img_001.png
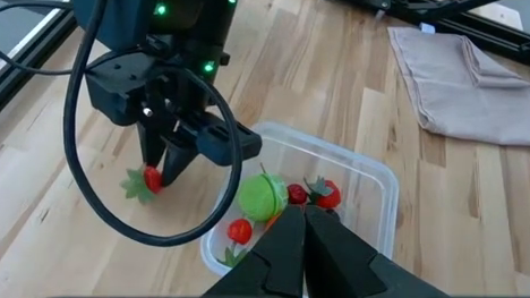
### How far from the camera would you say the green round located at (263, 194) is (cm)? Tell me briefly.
It's 38.8 centimeters away.

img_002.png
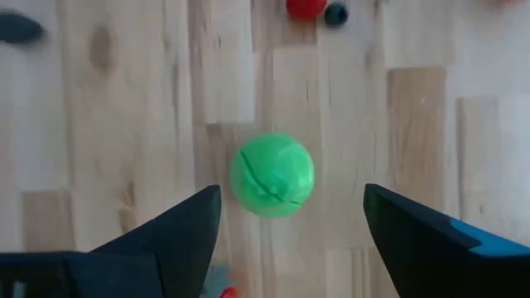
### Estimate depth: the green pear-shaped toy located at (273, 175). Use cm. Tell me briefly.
Around 12.8 centimeters.

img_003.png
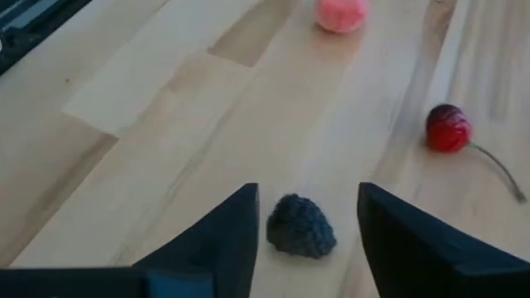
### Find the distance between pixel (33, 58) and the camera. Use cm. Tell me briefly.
It's about 20.7 centimeters away.

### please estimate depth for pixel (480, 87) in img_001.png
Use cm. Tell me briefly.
I'd estimate 60.4 centimeters.

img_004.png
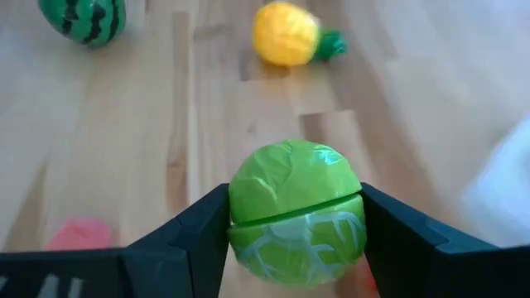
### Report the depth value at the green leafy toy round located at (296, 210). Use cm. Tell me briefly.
7.9 centimeters or so.

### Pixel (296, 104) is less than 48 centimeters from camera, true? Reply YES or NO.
YES

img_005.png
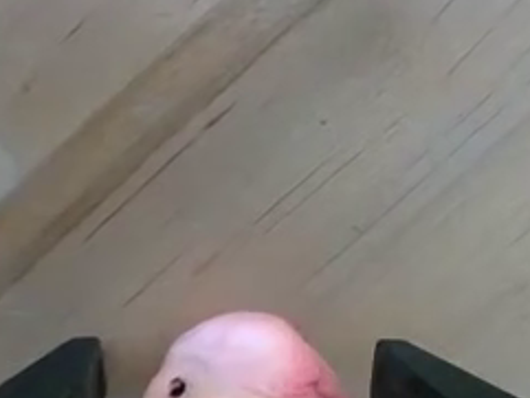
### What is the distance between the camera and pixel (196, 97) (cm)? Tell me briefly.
Around 10.0 centimeters.

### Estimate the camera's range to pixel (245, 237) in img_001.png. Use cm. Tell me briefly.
Maybe 38.0 centimeters.

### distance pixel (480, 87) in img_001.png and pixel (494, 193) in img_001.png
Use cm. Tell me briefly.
Straight line: 20.6 centimeters.

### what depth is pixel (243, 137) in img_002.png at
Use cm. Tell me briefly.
That's 18.3 centimeters.

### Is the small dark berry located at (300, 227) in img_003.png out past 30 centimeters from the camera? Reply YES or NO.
NO

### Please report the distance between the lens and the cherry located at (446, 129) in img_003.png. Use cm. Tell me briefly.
Maybe 14.7 centimeters.

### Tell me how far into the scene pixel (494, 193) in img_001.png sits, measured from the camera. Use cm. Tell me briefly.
The depth is 48.7 centimeters.

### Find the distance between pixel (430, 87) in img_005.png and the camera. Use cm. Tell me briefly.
The camera is 10.8 centimeters from pixel (430, 87) in img_005.png.

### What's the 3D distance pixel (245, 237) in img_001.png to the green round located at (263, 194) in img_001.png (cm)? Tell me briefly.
Estimated: 4.8 centimeters.

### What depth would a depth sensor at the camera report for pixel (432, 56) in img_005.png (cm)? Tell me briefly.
Roughly 10.8 centimeters from the viewpoint.

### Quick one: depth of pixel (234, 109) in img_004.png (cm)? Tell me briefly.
Looks like 21.7 centimeters.

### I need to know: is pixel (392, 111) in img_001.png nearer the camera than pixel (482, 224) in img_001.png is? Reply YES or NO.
NO

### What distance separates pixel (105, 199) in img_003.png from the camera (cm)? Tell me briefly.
It's 15.5 centimeters away.

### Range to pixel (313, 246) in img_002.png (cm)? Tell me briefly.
18.1 centimeters from the camera.

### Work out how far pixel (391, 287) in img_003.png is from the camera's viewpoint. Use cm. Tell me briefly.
Estimated at 8.1 centimeters.

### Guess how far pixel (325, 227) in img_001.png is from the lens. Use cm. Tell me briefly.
It's about 8.7 centimeters away.

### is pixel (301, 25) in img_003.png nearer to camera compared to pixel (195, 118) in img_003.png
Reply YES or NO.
NO

